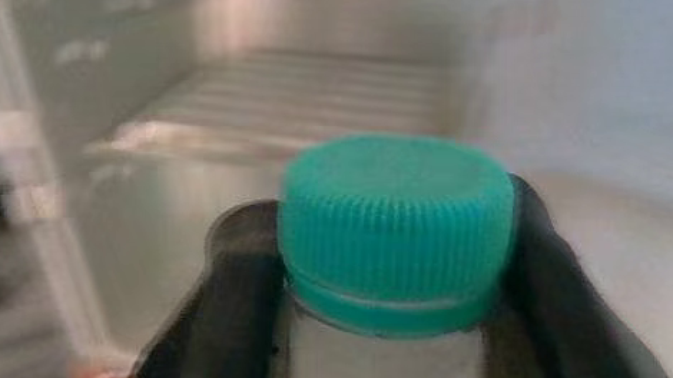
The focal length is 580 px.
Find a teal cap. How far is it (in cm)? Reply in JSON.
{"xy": [397, 225], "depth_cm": 6.5}
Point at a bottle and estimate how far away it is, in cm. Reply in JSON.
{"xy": [391, 279], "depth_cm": 6.7}
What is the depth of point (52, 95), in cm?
50.8
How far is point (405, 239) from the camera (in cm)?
6.5
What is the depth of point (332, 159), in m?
0.080
